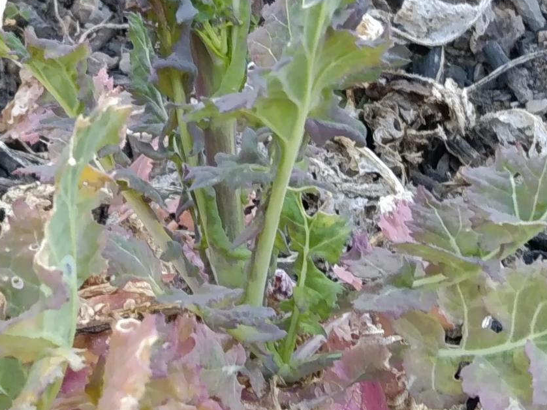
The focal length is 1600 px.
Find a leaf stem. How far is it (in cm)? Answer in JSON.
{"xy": [275, 213], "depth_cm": 34.0}
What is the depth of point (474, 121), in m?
0.492
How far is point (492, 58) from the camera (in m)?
0.517
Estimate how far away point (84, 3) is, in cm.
53.9
